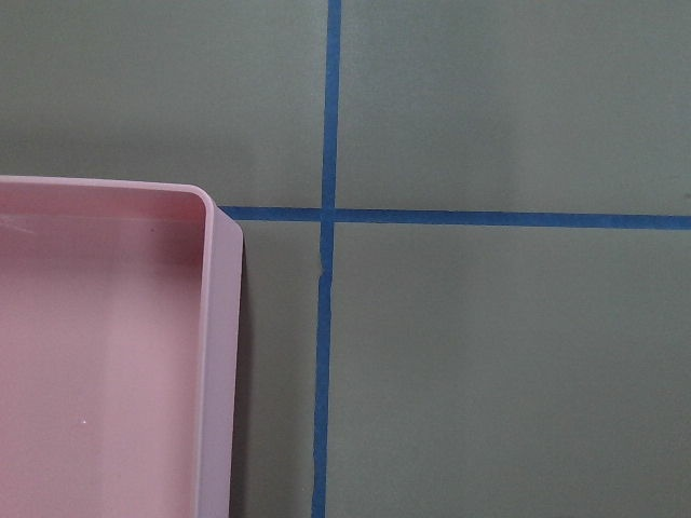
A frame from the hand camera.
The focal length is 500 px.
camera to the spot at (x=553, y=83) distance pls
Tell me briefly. Maybe 373 mm.
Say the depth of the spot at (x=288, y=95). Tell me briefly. Around 380 mm.
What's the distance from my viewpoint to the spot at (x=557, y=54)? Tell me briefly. 374 mm from the camera.
